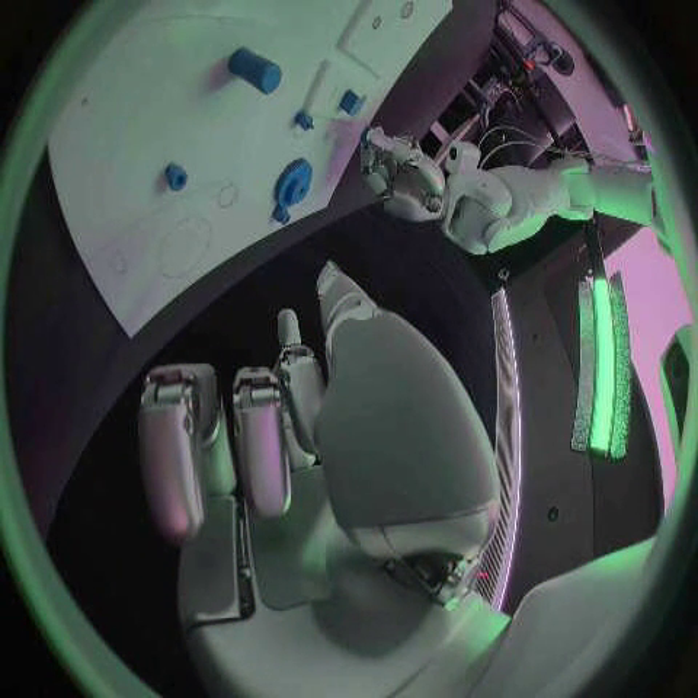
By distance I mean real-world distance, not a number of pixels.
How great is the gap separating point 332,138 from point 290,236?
0.18 metres

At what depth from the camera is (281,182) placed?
0.20m

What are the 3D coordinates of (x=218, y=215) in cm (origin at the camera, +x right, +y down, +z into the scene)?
(-13.4, -11.3, 16.6)

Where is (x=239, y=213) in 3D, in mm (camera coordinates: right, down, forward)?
(-124, -128, 191)

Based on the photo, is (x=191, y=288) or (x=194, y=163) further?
(x=191, y=288)

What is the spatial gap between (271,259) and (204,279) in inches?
6.79

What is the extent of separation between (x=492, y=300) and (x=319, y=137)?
2932 millimetres

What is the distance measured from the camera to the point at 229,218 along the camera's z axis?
18.3 centimetres

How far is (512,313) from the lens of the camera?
1.85 meters

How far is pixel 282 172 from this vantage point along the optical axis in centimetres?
20.0

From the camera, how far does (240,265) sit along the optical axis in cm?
28.5

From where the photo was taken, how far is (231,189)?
156 mm

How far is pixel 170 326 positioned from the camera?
209 mm

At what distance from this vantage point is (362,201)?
572 mm

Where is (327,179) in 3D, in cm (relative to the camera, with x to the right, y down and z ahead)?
(-2.9, -24.2, 30.0)

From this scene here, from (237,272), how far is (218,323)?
0.249 feet

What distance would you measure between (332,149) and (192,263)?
23.4 centimetres

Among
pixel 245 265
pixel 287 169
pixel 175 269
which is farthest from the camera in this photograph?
pixel 245 265

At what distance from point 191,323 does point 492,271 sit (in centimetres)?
315.7

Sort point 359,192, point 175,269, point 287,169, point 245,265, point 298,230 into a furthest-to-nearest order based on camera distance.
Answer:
1. point 359,192
2. point 298,230
3. point 245,265
4. point 287,169
5. point 175,269

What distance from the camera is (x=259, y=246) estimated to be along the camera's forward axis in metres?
0.29

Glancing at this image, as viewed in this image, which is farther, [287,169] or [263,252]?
[263,252]
